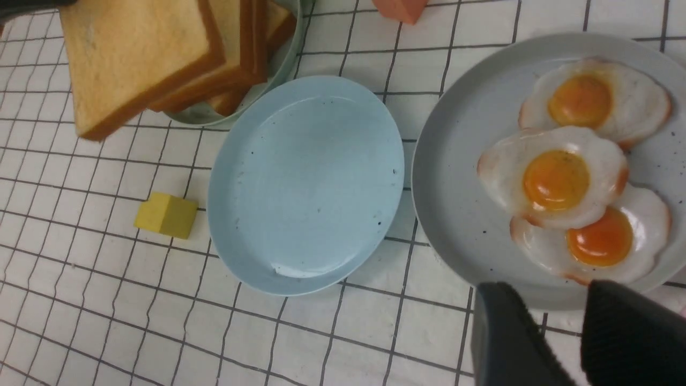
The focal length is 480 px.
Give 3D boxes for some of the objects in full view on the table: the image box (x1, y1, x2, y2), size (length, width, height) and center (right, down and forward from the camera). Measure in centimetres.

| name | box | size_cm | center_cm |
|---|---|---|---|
| yellow block | [134, 192, 198, 239] | [3.6, 3.6, 3.4] | [-16.3, 2.1, 45.9] |

